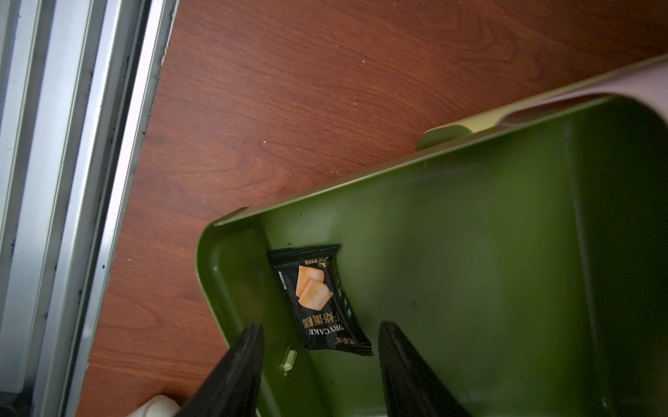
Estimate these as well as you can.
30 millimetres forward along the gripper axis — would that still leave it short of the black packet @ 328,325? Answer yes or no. Yes
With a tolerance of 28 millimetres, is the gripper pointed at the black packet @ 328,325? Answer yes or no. No
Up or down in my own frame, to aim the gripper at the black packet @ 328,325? Down
